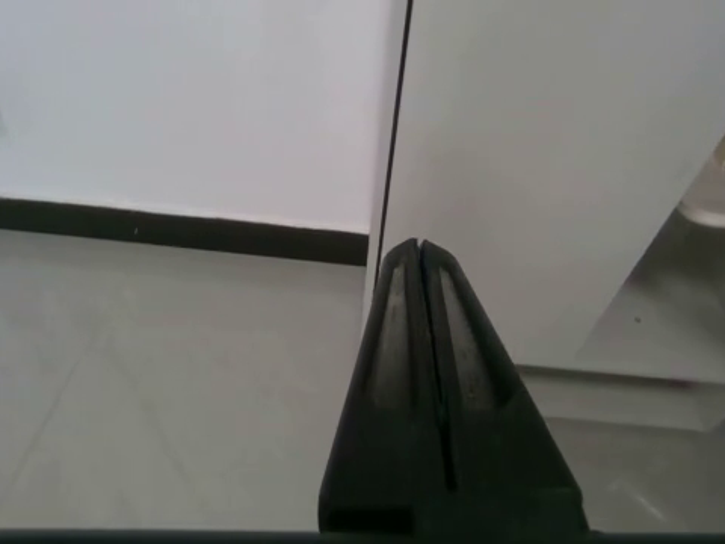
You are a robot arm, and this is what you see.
Prompt: I want to know how far the spot at pixel (103, 206) is from the camera. (Unit: cm)
Response: About 73.0 centimeters.

Prompt: Can you tell how far the spot at pixel (237, 52) is from the camera (cm)?
Response: About 56.6 centimeters.

Prompt: In this picture, how far from the camera is the spot at pixel (672, 108) (cm)?
Response: About 31.4 centimeters.

Prompt: Q: distance between the spot at pixel (46, 442) and the spot at pixel (237, 52) (cm)?
Response: About 50.8 centimeters.

Prompt: Length of the straight line joining the spot at pixel (222, 392) and the spot at pixel (636, 357) (cm)?
Response: About 50.8 centimeters.

Prompt: For this image, determine the depth of the spot at pixel (46, 442). (Unit: cm)
Response: About 58.1 centimeters.

Prompt: The spot at pixel (659, 292) — depth (cm)?
Response: About 61.5 centimeters.

